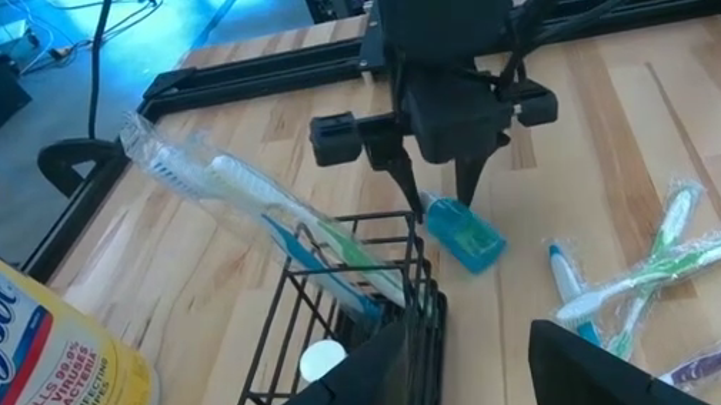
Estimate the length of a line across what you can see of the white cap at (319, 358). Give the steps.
Physical span ≈ 2.1 cm
Opposite edges: (302, 376), (335, 343)
Span in pixels = √((335 - 302)² + (376 - 343)²) = 47 px
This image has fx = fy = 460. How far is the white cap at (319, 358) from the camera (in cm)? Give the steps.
Depth = focal length · physical span / span in pixels = 460 · 2.1 / 47 = 20.6 cm
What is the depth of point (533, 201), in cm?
38.9
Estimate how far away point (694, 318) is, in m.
0.296
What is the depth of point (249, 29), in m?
2.771
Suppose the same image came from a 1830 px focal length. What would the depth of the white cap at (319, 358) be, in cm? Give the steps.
Depth = focal length · physical span / span in pixels = 1830 · 2.1 / 47 = 81.8 cm
